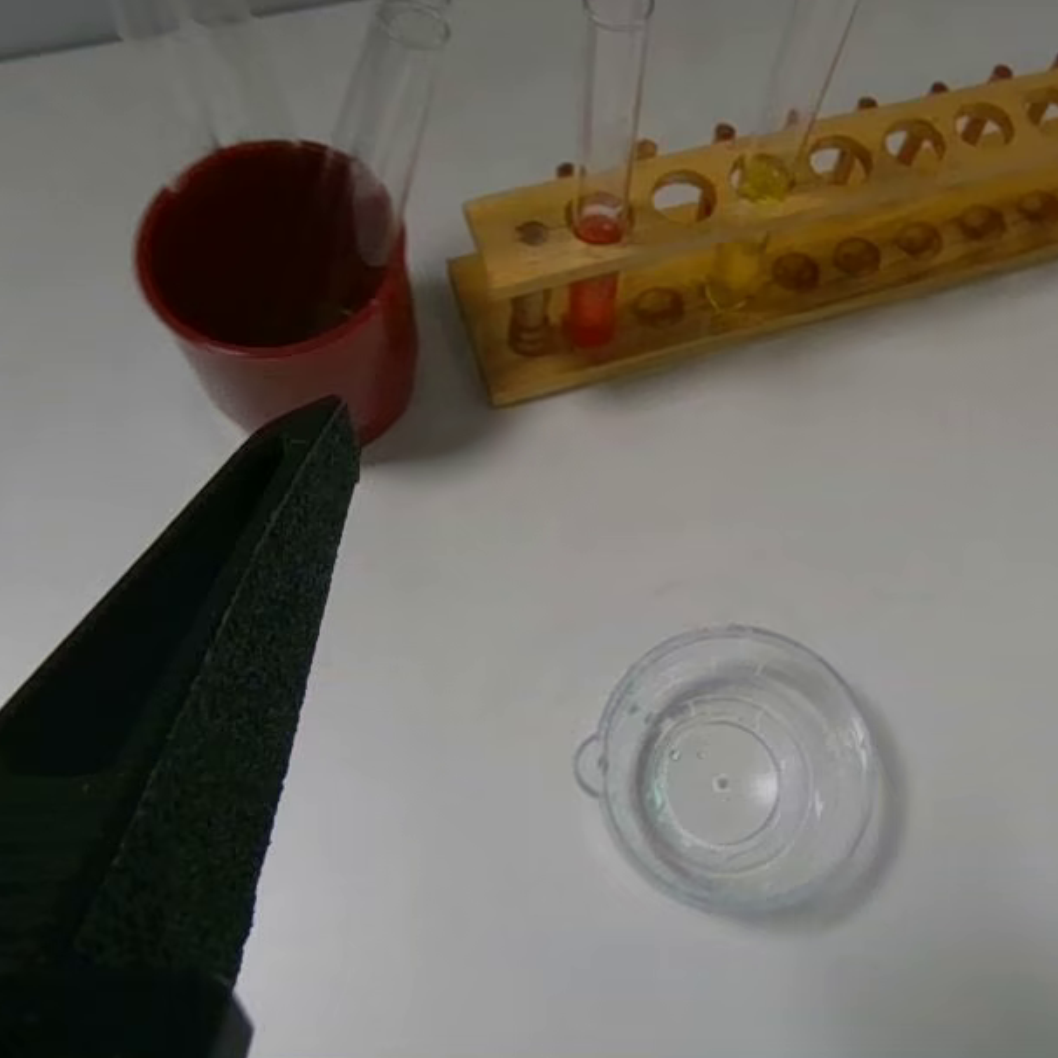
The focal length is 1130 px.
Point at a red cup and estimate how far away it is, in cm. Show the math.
Position in the image: (233, 250)
Endpoints: (204, 159), (384, 429)
Apparent size = √((384 − 204)² + (429 − 159)²) = 324 px
Actual size ≈ 10.7 cm
Depth = focal length × actual size / apparent size = 1130 × 10.7 / 324 = 37.3 cm
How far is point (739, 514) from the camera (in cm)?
43.2
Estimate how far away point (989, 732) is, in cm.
40.8
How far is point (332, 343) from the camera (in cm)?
34.3
